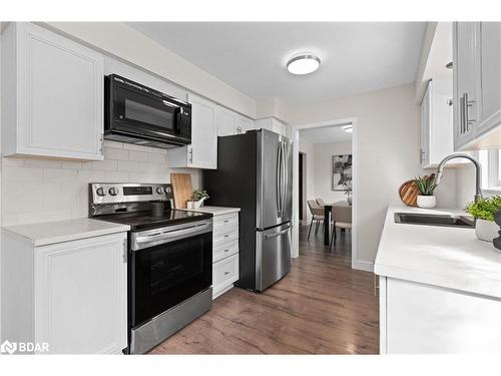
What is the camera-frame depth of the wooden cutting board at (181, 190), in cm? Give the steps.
Opposite edges: (180, 172), (185, 208)
Actual size parallel to the image plane ≈ 40.9 cm
Size in the image = √((185 − 180)² + (208 − 172)²) = 36 px
Focal length ≈ 240 px
Distance = focal length × actual size ÷ size in the image = 240 × 40.9 ÷ 36 = 272.7 cm
